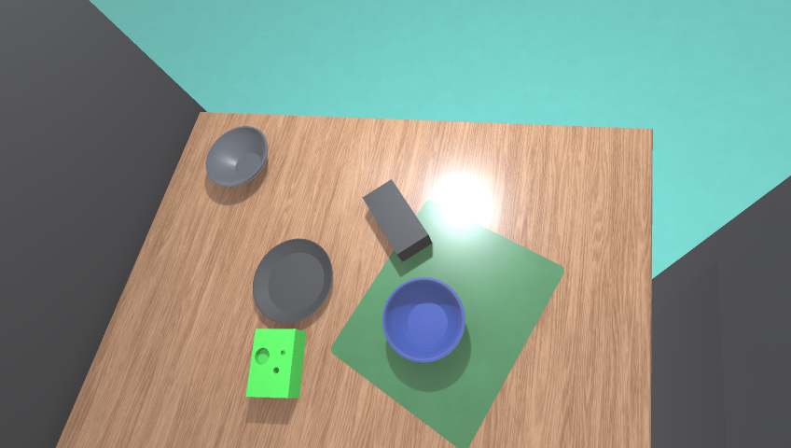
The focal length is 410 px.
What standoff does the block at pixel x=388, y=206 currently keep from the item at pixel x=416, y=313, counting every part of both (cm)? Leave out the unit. 4.2
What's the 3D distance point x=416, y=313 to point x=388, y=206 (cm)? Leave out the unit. 16.1
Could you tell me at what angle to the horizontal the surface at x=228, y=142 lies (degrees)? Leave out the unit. 54
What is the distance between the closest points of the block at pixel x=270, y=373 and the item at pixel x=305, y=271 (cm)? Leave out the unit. 1.0
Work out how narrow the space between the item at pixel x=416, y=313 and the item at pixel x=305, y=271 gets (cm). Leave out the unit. 9.9
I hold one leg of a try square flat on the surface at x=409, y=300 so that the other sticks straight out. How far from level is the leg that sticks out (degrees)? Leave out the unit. 46
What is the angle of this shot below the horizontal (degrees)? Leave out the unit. 64
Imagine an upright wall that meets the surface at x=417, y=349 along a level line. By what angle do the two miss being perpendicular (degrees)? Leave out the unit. 45
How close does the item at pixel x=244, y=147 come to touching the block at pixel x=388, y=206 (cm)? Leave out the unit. 19.8
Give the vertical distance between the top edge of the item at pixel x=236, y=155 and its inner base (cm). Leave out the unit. 3.7
